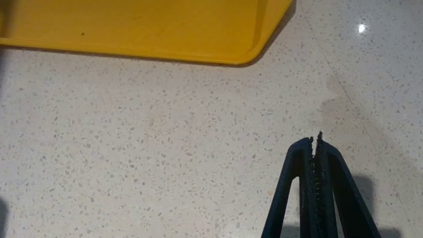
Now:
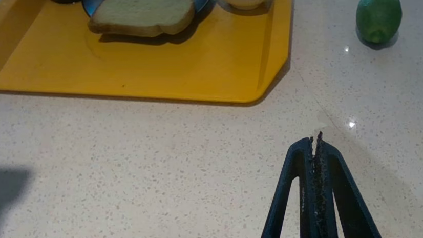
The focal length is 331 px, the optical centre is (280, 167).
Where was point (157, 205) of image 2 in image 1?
[137, 198]
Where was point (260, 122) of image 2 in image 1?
[257, 90]
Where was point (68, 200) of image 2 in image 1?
[33, 190]
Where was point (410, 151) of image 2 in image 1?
out of view
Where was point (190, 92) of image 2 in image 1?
[168, 45]
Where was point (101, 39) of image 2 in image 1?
out of view
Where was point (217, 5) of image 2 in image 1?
out of view
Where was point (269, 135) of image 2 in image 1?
[268, 108]
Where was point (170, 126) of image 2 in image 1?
[147, 93]
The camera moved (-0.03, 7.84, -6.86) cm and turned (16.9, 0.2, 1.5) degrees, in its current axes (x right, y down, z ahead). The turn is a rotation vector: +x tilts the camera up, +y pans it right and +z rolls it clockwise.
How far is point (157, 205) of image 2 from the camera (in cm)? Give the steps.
Match in image 1: (137, 198)
Lens distortion: small
Corrected for the turn = (137, 198) rotated by (-16.9, -0.2, -1.5) degrees = (127, 307)
Shift in y = 307 − 205 = 102 px
Pixels from centre = 307 − 167 = 140 px
Depth = (focal length × move down − pixels from centre × move ahead) ÷ shift = (331 × 7.84 − 140 × (-6.86)) ÷ 102 = (2595.04 − (-960.4)) ÷ 102 = 3555.44 ÷ 102 = 34.9 cm
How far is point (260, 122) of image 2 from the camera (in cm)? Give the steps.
Match in image 1: (257, 90)
Lens distortion: small
Corrected for the turn = (257, 90) rotated by (-16.9, -0.2, -1.5) degrees = (256, 190)
Shift in y = 190 − 122 = 68 px
Pixels from centre = 190 − 167 = 23 px
Depth = (focal length × move down − pixels from centre × move ahead) ÷ shift = (331 × 7.84 − 23 × (-6.86)) ÷ 68 = (2595.04 − (-157.78)) ÷ 68 = 2752.82 ÷ 68 = 40.5 cm
